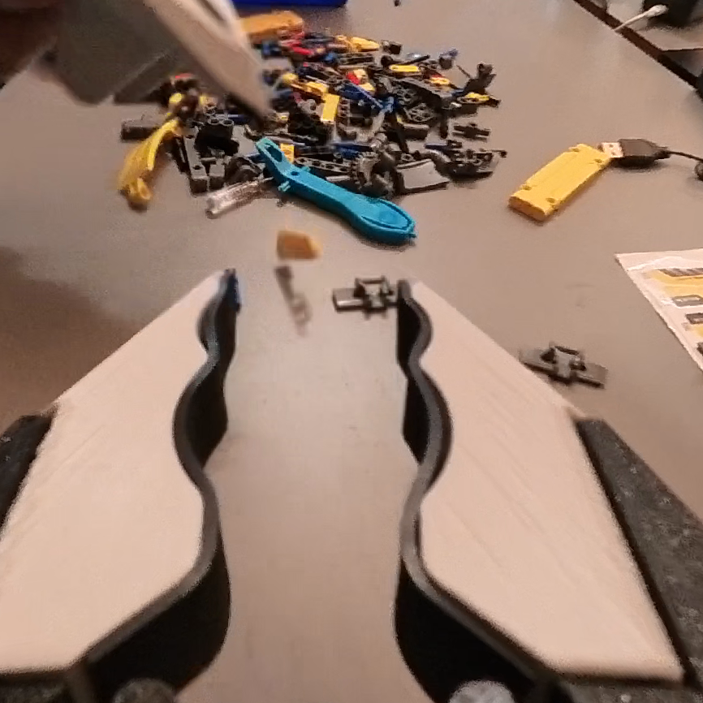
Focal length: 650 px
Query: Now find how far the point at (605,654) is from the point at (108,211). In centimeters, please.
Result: Approximately 32.5 centimeters.
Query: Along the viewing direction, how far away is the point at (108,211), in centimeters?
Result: The point at (108,211) sits about 33.4 centimeters away.
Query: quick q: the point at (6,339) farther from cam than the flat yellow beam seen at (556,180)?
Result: No
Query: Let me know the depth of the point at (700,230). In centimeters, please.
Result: Looks like 39.2 centimeters.
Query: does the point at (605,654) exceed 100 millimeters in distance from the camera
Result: No
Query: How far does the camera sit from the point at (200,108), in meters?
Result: About 0.405 meters from the camera.
